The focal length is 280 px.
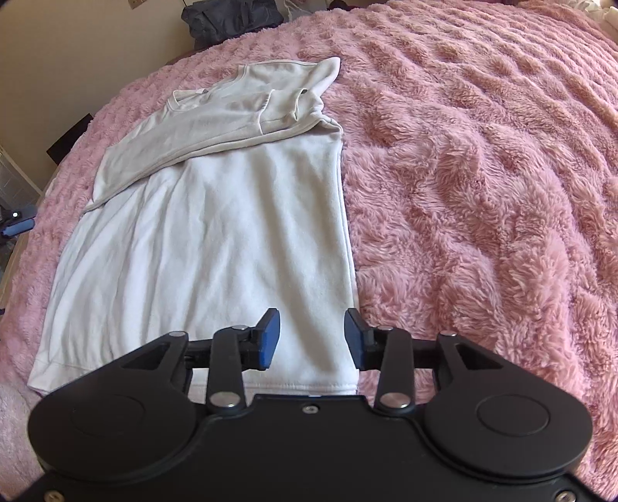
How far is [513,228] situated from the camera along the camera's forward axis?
19.7 cm

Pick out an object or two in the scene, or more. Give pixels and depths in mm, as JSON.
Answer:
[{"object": "shirt", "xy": [216, 232], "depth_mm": 282}]

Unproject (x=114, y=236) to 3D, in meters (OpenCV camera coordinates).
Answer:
(-0.279, -0.018, 0.340)

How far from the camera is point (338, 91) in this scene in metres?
0.367

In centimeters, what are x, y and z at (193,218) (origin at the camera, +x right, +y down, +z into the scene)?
(-13.0, -3.4, 30.3)

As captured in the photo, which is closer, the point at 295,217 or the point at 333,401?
the point at 333,401

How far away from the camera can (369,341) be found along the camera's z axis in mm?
95

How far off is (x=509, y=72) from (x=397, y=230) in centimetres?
37.1

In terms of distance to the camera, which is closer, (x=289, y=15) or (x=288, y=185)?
(x=288, y=185)

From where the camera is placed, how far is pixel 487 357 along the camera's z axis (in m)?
0.069

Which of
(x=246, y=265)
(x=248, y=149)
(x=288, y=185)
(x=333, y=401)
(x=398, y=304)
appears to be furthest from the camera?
(x=248, y=149)

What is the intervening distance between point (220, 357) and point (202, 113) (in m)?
0.451

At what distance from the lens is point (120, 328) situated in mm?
244

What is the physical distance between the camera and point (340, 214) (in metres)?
0.243

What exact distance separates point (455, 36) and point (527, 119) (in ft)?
0.946

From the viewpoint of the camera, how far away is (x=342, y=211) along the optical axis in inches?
9.73

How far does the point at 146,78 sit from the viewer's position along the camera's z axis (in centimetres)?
78.2

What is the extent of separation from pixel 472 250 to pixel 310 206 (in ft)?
0.483
